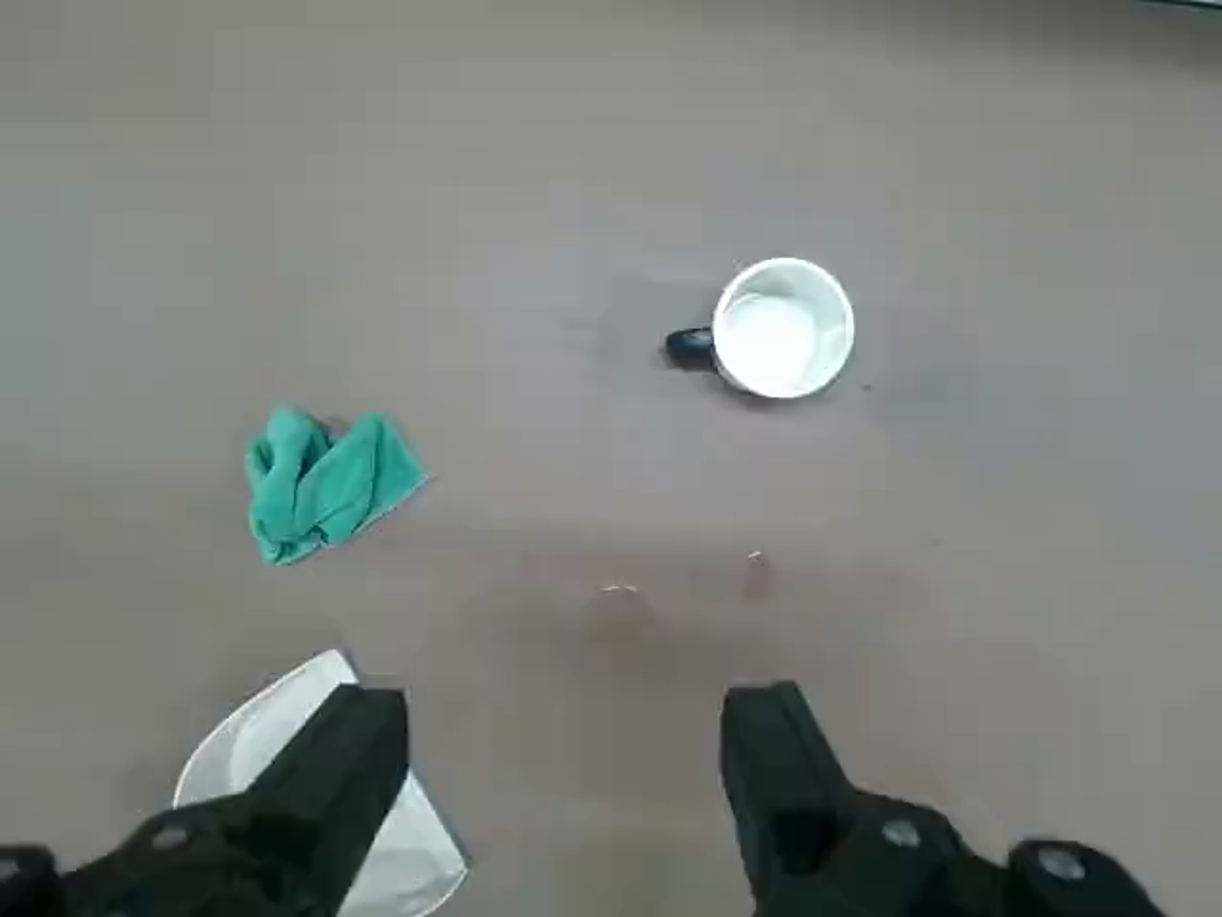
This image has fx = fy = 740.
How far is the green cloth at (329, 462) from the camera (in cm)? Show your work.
Real size ≈ 12.5 cm
Endpoints: (251, 515), (389, 423)
Apparent size = sqrt((389 - 251)^2 + (515 - 423)^2) = 166 px
Distance = focal length * real size / apparent size = 740 * 12.5 / 166 = 55.7 cm
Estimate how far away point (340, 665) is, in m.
0.605
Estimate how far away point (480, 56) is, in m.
0.570
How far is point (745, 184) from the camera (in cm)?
57.5
